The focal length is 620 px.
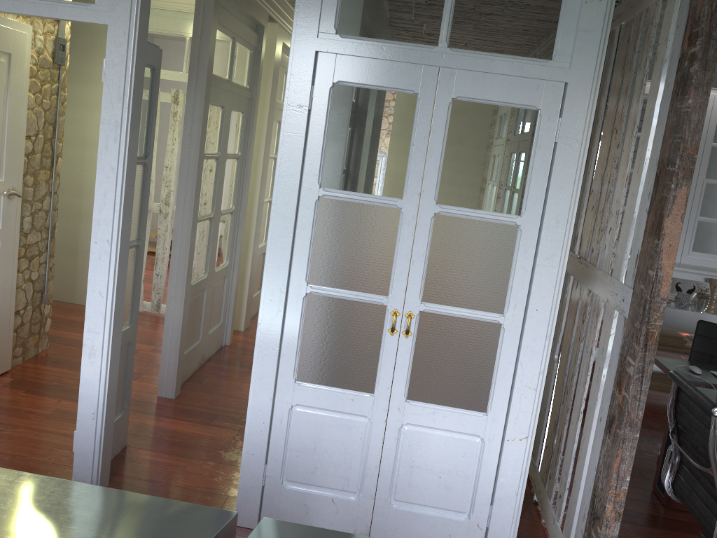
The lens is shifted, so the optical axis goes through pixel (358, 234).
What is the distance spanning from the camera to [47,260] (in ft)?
14.7

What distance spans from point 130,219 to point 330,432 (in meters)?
1.34

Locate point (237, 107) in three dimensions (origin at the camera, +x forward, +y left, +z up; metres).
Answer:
(4.69, 0.92, 0.96)

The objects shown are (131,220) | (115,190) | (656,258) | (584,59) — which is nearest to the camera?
(656,258)

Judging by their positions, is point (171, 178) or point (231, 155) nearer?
point (231, 155)

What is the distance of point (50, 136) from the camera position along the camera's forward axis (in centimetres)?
434

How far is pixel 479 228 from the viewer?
104 inches

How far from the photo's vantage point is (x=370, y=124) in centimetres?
263

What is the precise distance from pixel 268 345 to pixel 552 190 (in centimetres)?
140

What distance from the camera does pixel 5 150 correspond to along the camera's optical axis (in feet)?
12.6

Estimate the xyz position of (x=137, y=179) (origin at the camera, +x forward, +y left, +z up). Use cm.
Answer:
(314, 112, 28)

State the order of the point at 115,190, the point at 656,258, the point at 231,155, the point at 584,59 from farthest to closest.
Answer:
the point at 231,155 > the point at 115,190 > the point at 584,59 > the point at 656,258

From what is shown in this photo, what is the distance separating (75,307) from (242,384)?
2.20m

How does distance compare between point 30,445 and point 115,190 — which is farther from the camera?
point 30,445

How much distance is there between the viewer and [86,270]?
5.84m

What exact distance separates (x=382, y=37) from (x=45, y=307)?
134 inches

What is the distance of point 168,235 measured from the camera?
226 inches

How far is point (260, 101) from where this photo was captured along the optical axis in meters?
5.48

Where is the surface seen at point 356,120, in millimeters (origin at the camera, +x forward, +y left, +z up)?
(2634, 7, 485)

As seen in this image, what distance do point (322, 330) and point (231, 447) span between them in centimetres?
130

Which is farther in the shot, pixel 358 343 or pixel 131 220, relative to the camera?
pixel 131 220

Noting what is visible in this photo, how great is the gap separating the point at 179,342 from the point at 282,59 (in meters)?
2.97

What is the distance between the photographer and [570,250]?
11.7 ft
